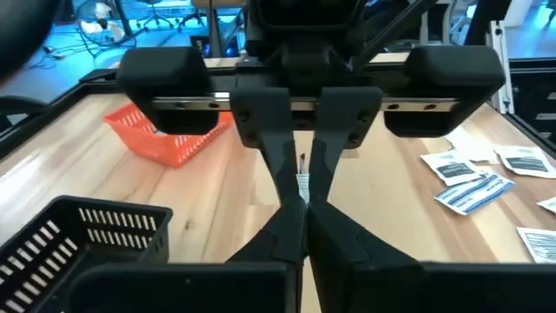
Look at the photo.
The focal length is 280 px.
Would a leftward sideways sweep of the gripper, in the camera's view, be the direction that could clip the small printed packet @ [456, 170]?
no
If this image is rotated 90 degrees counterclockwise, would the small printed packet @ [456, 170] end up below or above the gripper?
above
